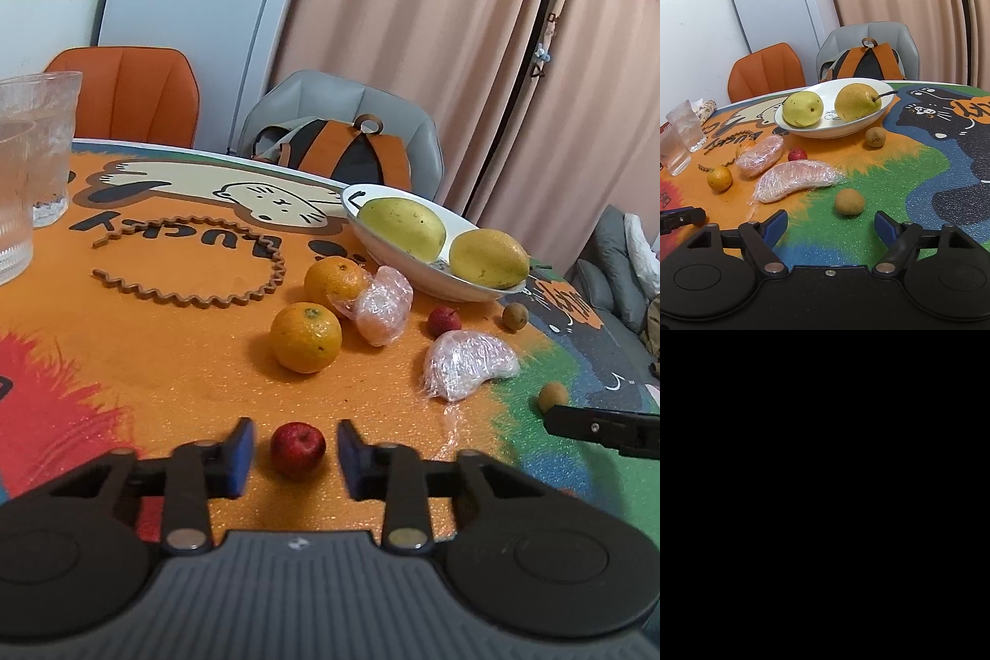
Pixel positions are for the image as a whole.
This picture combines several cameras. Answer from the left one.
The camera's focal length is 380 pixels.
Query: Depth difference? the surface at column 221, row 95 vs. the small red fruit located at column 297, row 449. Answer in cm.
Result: The surface at column 221, row 95 is more remote from the camera than the small red fruit located at column 297, row 449 by 74.1 cm.
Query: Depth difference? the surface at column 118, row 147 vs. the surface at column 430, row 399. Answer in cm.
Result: The surface at column 118, row 147 is more remote from the camera than the surface at column 430, row 399 by 19.5 cm.
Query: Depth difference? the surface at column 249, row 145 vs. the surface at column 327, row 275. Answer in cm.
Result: The surface at column 249, row 145 is more remote from the camera than the surface at column 327, row 275 by 51.6 cm.
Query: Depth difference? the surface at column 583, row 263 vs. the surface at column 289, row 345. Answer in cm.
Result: The surface at column 583, row 263 is more remote from the camera than the surface at column 289, row 345 by 160.0 cm.
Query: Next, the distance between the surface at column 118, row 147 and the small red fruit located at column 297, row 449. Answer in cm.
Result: The segment joining the surface at column 118, row 147 and the small red fruit located at column 297, row 449 has a length of 49.4 cm.
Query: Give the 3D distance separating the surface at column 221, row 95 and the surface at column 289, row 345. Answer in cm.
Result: The actual distance between the surface at column 221, row 95 and the surface at column 289, row 345 is close to 101.6 cm.
